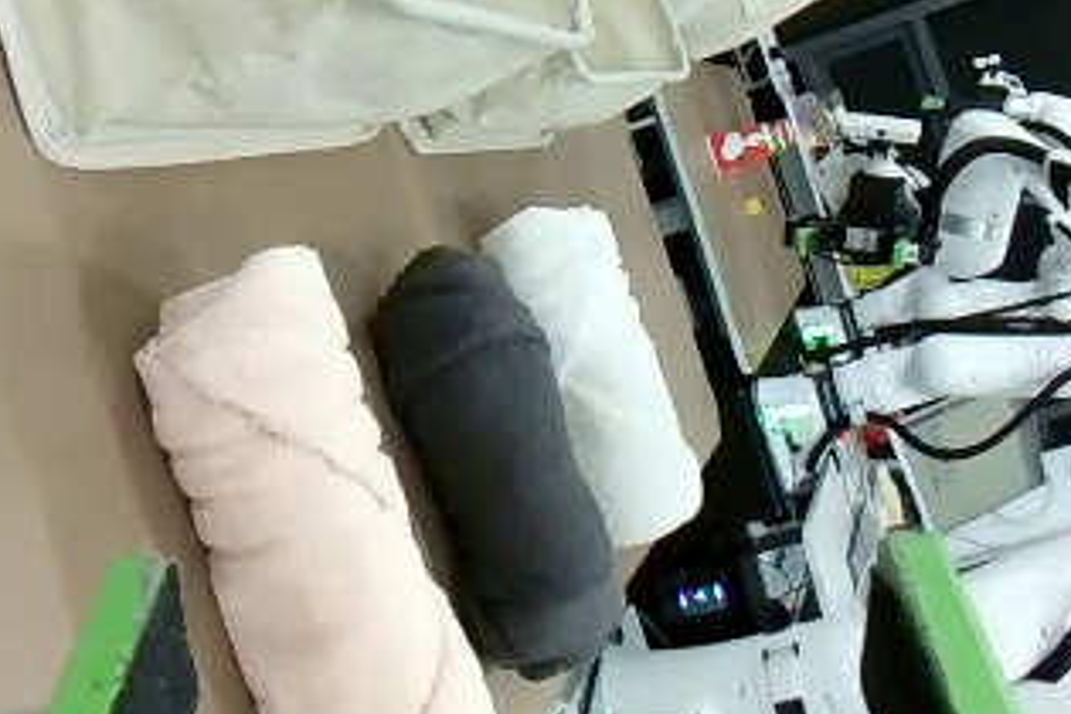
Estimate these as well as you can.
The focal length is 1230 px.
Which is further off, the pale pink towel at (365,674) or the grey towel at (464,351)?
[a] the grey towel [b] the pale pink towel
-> a
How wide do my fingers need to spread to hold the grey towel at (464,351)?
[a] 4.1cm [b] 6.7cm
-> b
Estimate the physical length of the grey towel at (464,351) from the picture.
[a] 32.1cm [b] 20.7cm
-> b
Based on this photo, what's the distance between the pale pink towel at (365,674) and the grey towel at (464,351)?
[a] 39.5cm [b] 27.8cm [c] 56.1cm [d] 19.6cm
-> d
